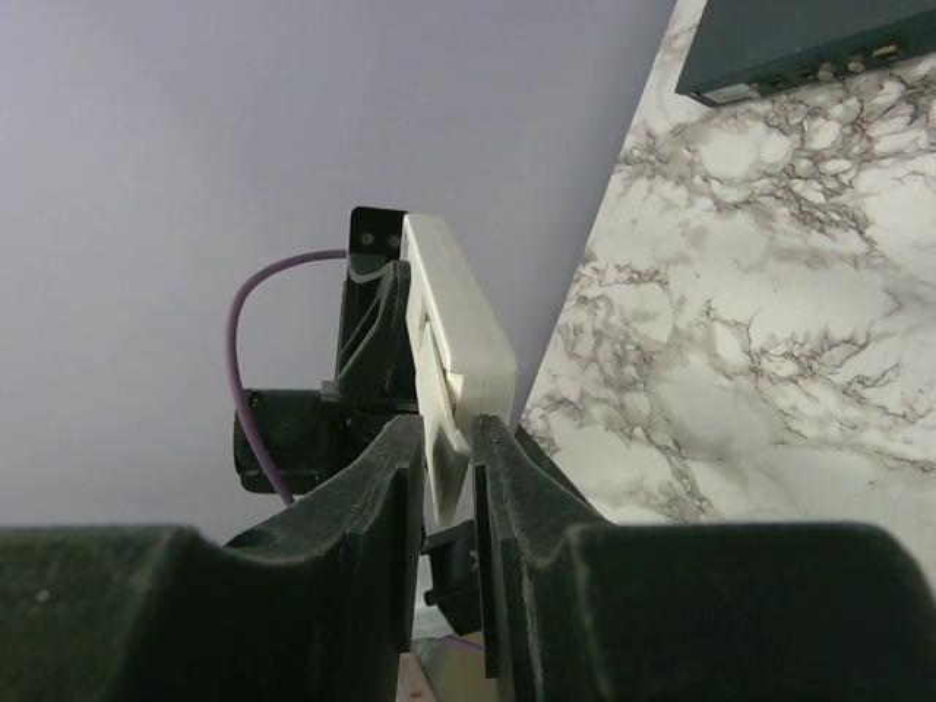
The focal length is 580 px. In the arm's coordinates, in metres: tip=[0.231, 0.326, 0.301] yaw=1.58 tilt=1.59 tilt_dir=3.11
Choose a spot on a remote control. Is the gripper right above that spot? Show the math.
Remote control: pixel (465, 345)
Where the gripper would land: (459, 433)
Gap right in the image: about 0.013 m
Gap up in the image: about 0.019 m
Image right, in the arm's axes = (cos(yaw), sin(yaw)) = (cos(1.58), sin(1.58)) = (-0.009, 1.000)
Image up, in the arm's axes = (-sin(yaw), cos(yaw)) = (-1.000, -0.009)
Move = gap right * image right + gap up * image up = 0.013 * (-0.009, 1.000) + 0.019 * (-1.000, -0.009) = (-0.019, 0.013) m
Target = tip + move = (0.231, 0.326) + (-0.019, 0.013) = (0.212, 0.339) m
Length of the move = sqrt((-0.019)^2 + 0.013^2) = 0.023 m
Lined up (within 0.02 m)? 0.023 >= 0.02, so no
